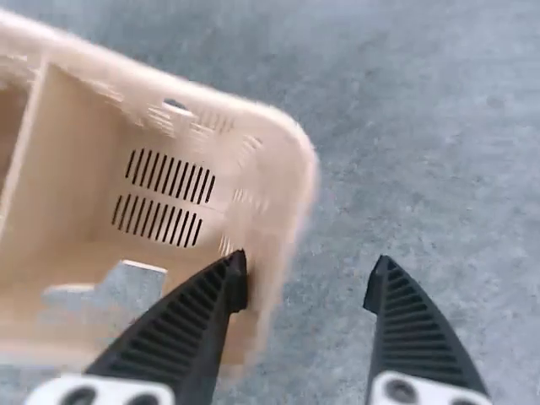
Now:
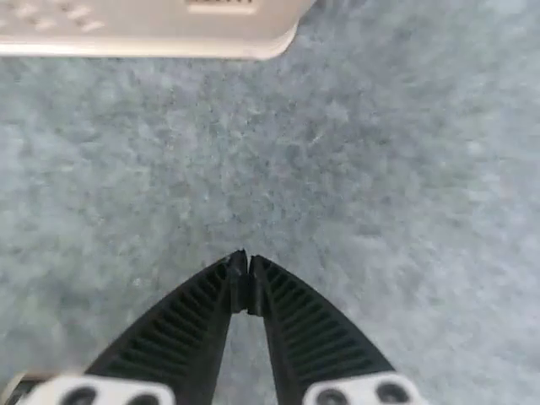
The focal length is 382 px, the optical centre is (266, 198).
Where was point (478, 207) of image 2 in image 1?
out of view
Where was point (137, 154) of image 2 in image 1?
hidden
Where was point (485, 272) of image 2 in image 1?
out of view
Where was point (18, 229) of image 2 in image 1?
out of view
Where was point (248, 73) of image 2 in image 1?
hidden
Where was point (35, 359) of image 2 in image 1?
out of view
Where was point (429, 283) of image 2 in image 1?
out of view
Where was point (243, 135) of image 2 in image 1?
hidden
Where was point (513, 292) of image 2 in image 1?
out of view
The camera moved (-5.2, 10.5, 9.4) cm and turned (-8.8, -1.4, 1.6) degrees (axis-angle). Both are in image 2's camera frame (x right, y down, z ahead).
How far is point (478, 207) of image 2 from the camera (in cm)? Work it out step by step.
Same point in image 1: out of view, so can't triangulate
Depth ≈ 19.7 cm
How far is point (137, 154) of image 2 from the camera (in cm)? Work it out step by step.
Same point in image 1: hidden, so can't triangulate
Depth ≈ 16.4 cm
